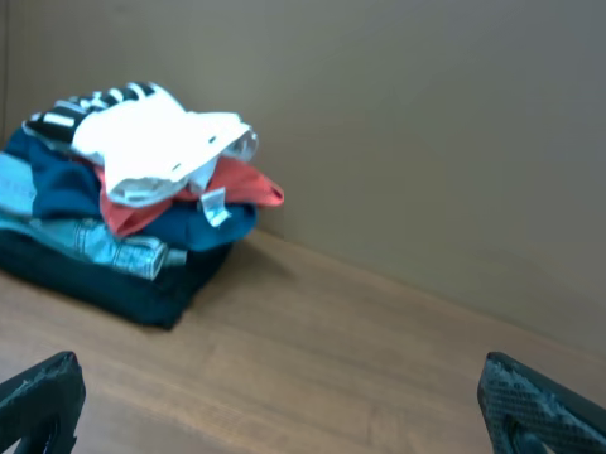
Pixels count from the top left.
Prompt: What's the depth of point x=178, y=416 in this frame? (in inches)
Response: 12.5 in, roughly.

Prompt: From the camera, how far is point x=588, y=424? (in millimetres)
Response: Close to 65 mm.

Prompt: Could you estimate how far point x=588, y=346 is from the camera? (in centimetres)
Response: Maybe 66.0 cm.

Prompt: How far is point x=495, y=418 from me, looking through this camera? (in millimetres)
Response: Roughly 90 mm.

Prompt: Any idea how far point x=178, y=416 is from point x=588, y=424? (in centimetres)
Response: It's about 31.5 cm.

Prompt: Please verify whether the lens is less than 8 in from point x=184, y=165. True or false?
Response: false

